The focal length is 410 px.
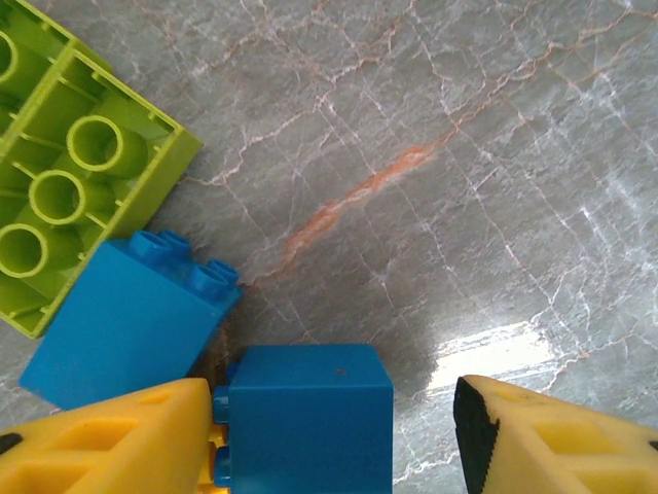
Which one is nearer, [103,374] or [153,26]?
[103,374]

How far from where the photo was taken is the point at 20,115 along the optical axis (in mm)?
93

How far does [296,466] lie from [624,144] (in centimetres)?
13.3

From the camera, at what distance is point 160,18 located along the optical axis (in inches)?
4.59

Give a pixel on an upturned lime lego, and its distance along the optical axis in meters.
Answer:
[72,166], 0.105 meters

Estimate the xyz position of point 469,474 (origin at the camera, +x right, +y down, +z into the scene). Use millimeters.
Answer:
(30, 47, 84)

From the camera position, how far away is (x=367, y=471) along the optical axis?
9.4 cm

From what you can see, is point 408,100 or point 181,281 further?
point 408,100

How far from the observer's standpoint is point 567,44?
4.79 inches

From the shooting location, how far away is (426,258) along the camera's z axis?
124 mm

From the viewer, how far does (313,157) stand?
0.121 meters

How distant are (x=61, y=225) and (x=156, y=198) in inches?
0.94

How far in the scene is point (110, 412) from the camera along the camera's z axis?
7.4 cm

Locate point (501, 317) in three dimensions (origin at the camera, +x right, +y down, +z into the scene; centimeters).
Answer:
(5.6, 2.2, 12.6)

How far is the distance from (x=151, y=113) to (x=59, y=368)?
0.208 ft

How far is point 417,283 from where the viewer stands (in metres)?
0.124

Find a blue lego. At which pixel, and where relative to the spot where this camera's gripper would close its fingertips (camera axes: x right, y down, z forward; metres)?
(309, 413), offset (-0.004, 0.003, -0.001)

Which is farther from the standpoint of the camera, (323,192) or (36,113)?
(323,192)

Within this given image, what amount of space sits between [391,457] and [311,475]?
19 millimetres
